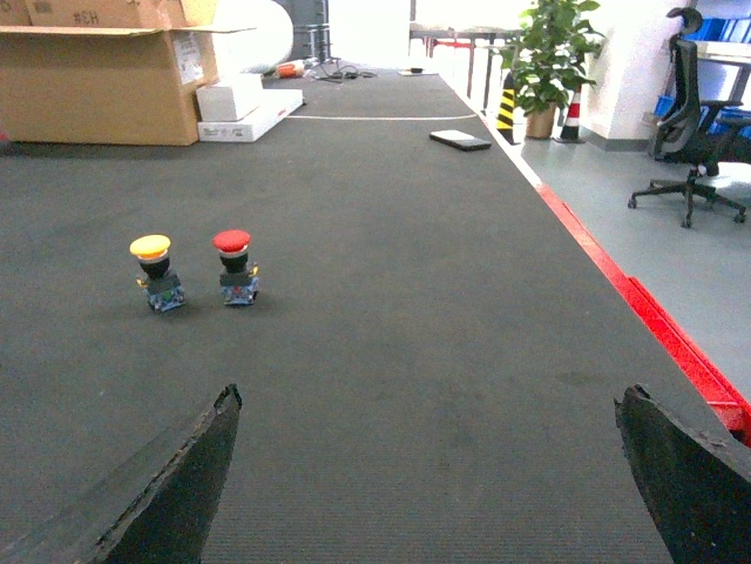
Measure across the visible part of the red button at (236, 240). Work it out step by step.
Physical span ≈ 3.8 cm
Opposite edges: (212, 240), (250, 240)
Apparent span = 250 - 212 = 38 px
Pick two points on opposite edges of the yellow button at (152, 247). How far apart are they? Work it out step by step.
Physical span ≈ 3.8 cm
Opposite edges: (130, 247), (168, 247)
Apparent span = 168 - 130 = 38 px
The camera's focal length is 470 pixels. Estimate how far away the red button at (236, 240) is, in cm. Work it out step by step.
Depth = focal length × physical span / apparent span = 470 × 3.8 / 38 = 47.0 cm
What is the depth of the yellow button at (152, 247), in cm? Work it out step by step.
Depth = focal length × physical span / apparent span = 470 × 3.8 / 38 = 47.0 cm
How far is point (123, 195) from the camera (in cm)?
84.2
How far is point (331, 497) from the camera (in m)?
0.323
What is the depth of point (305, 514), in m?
0.312
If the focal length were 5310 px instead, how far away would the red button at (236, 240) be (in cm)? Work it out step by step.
Depth = focal length × physical span / apparent span = 5310 × 3.8 / 38 = 531.0 cm
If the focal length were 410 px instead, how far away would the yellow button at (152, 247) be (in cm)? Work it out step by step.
Depth = focal length × physical span / apparent span = 410 × 3.8 / 38 = 41.0 cm
